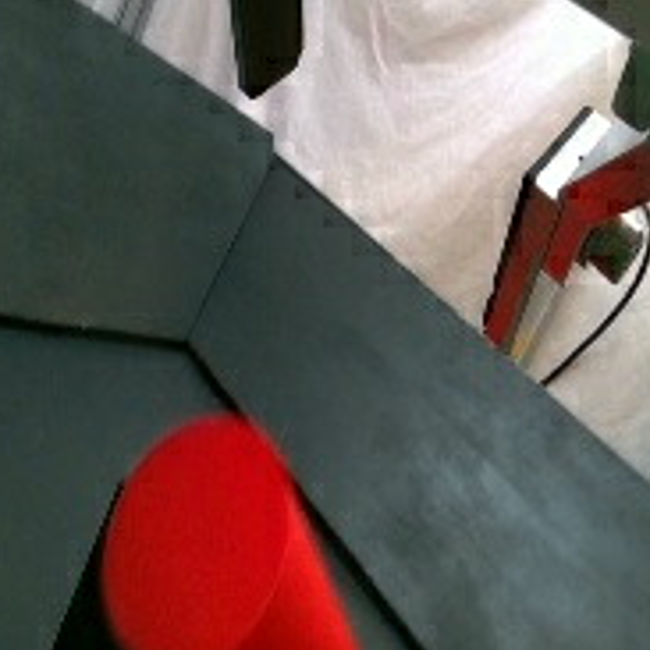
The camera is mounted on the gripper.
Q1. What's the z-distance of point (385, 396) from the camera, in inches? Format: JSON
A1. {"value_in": 18.8}

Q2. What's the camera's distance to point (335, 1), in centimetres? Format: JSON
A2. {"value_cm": 76.6}

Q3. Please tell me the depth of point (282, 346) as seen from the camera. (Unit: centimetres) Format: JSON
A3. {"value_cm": 50.7}

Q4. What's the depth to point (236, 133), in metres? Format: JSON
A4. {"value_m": 0.595}

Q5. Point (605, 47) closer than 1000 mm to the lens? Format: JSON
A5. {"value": true}

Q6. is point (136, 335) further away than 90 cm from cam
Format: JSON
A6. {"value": false}

